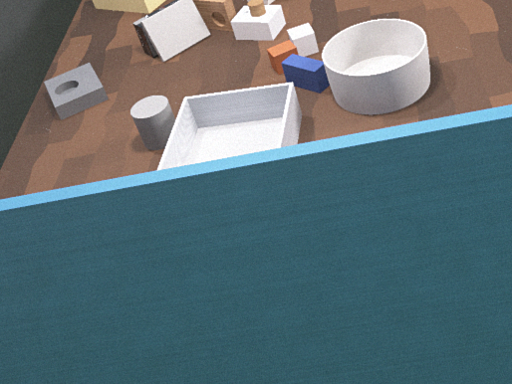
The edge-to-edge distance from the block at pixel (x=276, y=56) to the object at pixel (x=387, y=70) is 0.077 m.
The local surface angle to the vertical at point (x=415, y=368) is 0°.
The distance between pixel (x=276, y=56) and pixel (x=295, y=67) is 0.057 m.
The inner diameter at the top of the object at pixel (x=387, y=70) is 0.133 m.
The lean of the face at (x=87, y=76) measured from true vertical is 90°.
